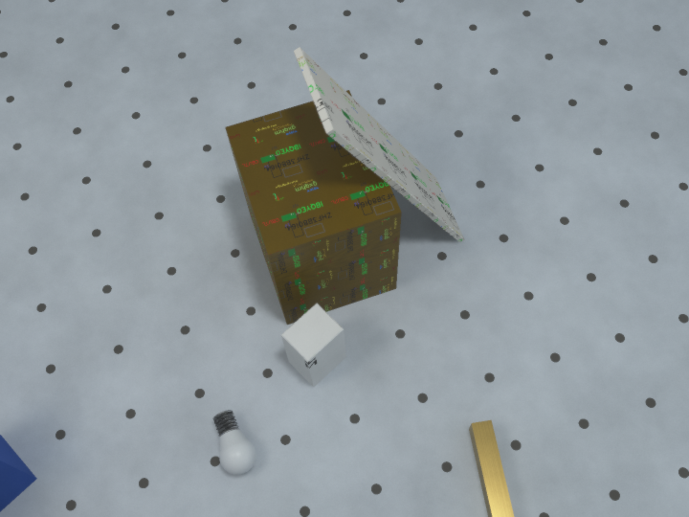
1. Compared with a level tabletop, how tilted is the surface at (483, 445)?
0°
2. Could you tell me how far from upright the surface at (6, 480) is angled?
0°
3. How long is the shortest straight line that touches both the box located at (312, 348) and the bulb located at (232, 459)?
0.060 metres
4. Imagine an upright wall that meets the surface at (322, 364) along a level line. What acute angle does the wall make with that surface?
0°
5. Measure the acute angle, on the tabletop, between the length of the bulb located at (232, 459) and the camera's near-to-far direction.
19°
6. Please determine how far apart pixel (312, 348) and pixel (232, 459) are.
0.103 metres
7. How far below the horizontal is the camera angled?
65°
